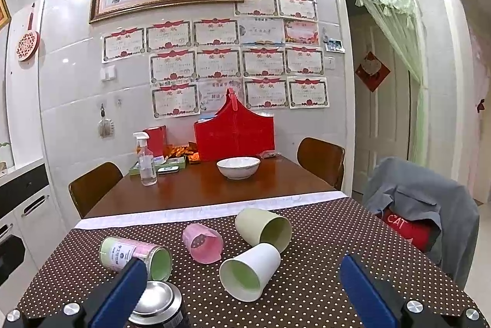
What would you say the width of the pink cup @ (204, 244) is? 65mm.
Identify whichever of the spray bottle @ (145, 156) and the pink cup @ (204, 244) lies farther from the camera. The spray bottle.
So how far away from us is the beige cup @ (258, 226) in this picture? 426mm.
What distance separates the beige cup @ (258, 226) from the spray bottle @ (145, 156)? 660mm.
